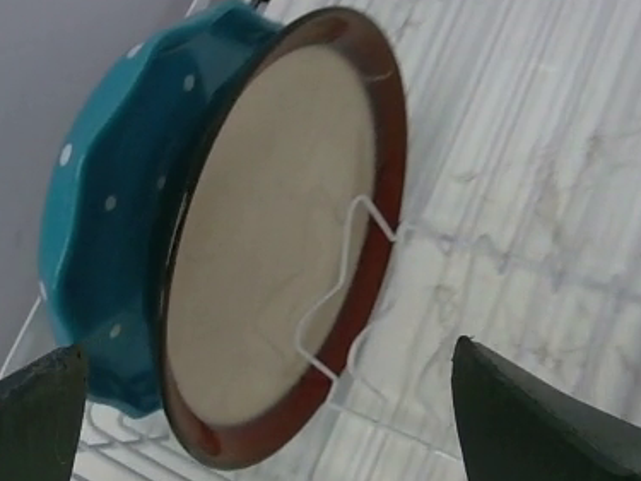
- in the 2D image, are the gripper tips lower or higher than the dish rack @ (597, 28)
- The gripper tips are lower in the 2D image.
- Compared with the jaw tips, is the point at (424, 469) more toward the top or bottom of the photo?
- The point at (424, 469) is closer to the bottom edge than the jaw tips.
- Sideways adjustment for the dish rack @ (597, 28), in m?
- The left/right gap between the gripper fingers and the dish rack @ (597, 28) measures 0.20 metres to the right.
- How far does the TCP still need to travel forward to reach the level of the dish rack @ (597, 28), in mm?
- Along the gripper's pointing direction, the dish rack @ (597, 28) lies ahead of the fingertips by 298 millimetres.
